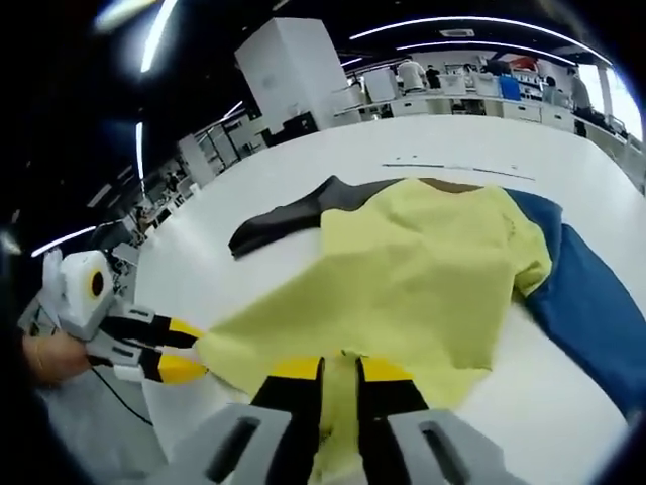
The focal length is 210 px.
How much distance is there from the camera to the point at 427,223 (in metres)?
0.21

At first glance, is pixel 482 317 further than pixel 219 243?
No

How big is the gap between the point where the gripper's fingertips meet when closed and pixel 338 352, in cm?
1.1

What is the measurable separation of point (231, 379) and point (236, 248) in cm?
21.5

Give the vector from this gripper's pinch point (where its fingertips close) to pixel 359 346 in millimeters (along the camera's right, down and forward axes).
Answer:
(5, 2, 3)

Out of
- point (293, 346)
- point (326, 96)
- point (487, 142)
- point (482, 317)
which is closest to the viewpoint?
point (482, 317)

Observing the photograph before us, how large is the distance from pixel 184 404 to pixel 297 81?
9.794 feet

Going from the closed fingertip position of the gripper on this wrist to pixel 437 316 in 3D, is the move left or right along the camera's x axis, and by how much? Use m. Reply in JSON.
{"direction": "right", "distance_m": 0.055}

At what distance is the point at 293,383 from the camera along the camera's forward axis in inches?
3.18

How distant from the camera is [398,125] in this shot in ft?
2.08

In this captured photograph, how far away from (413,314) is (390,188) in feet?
0.60

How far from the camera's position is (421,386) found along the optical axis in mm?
98

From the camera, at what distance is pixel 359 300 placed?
0.15 metres

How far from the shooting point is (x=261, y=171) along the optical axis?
2.501 ft

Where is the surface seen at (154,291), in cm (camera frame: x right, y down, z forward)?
(-42.3, 7.7, 36.2)

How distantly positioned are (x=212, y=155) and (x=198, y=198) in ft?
17.29

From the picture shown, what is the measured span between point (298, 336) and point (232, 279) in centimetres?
17.2

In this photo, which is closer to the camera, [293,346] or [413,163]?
[293,346]

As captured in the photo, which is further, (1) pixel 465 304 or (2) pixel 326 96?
(2) pixel 326 96

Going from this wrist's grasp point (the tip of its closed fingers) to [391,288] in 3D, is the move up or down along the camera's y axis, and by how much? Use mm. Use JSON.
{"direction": "up", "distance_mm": 35}

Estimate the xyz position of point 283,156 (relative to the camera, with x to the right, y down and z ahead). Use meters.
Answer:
(-0.232, -0.457, 0.852)

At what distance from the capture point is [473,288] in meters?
0.11

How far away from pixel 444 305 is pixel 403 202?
0.15m

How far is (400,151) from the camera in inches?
16.59

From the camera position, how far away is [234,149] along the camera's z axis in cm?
509.2

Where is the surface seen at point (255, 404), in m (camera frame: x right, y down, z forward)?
(-0.030, 0.055, 0.062)

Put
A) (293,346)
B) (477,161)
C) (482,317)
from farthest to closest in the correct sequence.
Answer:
(477,161), (293,346), (482,317)
